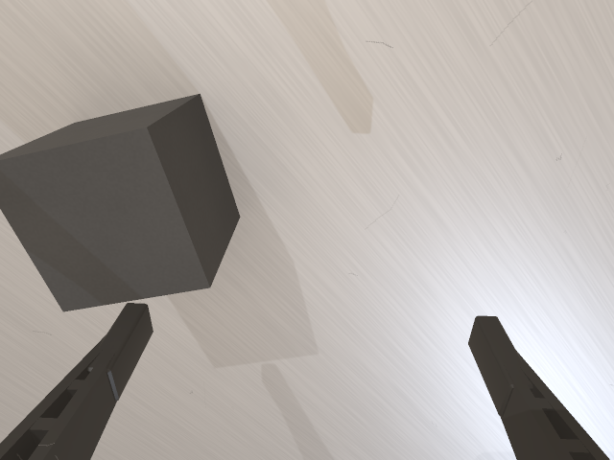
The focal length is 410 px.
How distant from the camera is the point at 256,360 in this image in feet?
0.565

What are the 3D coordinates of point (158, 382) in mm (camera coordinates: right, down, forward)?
(-65, 67, 181)

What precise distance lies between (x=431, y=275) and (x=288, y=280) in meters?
0.052

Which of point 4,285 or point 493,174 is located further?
point 4,285

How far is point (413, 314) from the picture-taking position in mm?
158

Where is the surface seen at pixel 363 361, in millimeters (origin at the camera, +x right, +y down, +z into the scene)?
(23, 54, 170)

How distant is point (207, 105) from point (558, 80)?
0.102 m

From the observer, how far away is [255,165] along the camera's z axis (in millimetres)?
133

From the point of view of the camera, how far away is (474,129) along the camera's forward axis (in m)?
0.125

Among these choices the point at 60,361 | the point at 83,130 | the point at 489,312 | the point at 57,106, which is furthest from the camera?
the point at 60,361

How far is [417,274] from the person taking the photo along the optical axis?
0.150 m

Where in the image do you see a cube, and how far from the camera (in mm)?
(122, 204), 95 mm

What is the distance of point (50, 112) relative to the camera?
12.8 centimetres

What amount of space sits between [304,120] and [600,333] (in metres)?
0.138

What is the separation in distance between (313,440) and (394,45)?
0.171 meters

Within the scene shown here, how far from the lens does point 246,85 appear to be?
0.122m

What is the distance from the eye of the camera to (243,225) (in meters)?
0.143

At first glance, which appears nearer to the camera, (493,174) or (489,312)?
(493,174)
